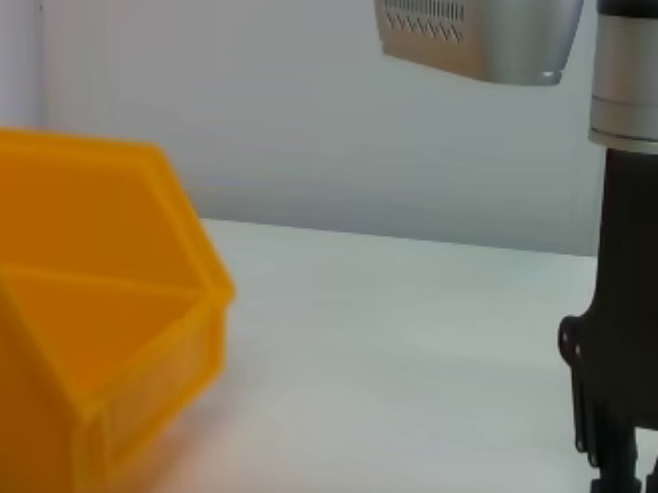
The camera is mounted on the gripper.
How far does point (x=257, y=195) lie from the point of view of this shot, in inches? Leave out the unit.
35.9
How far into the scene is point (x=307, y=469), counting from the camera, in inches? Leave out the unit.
19.9
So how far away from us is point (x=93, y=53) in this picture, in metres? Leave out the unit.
0.909
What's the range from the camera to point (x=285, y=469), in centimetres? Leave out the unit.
50.6
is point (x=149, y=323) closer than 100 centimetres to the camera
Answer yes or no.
Yes.
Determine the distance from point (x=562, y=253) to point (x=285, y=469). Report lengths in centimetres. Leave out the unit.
41.4
